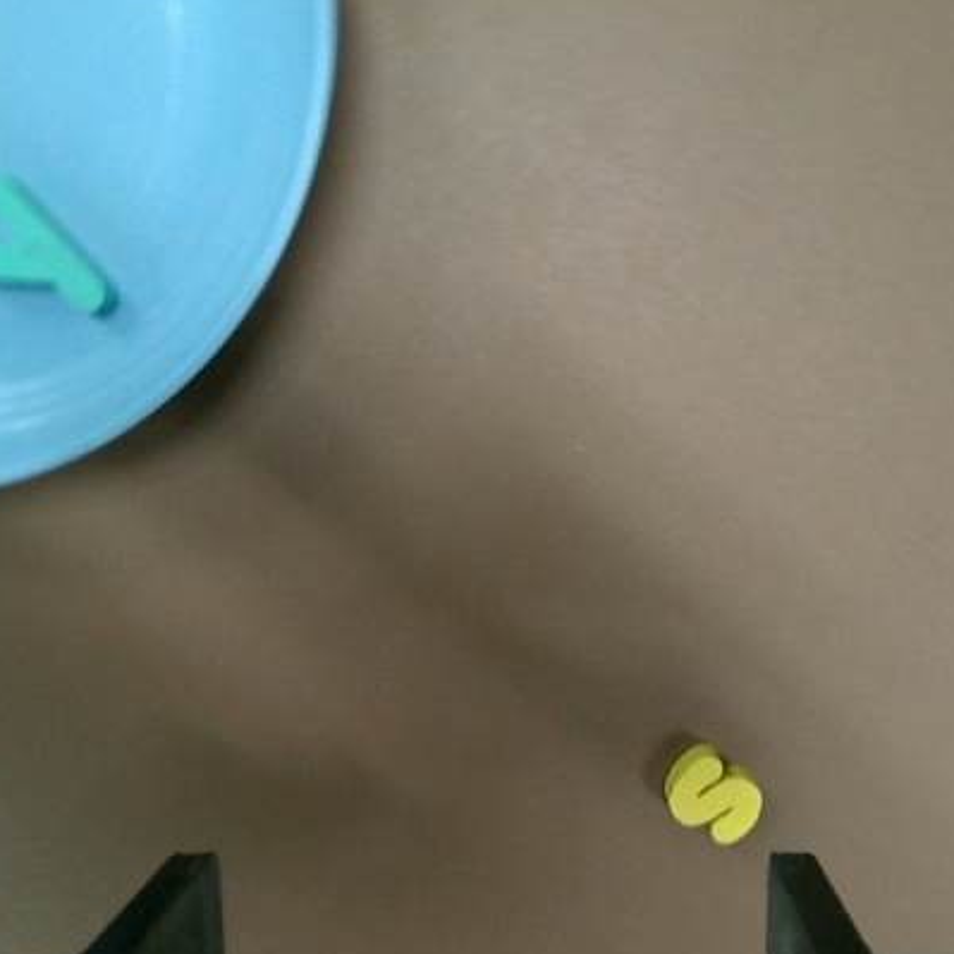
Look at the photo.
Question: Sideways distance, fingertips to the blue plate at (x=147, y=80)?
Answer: left: 79 mm

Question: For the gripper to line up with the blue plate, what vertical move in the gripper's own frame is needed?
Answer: up: 155 mm

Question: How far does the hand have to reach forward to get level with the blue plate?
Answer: about 50 mm

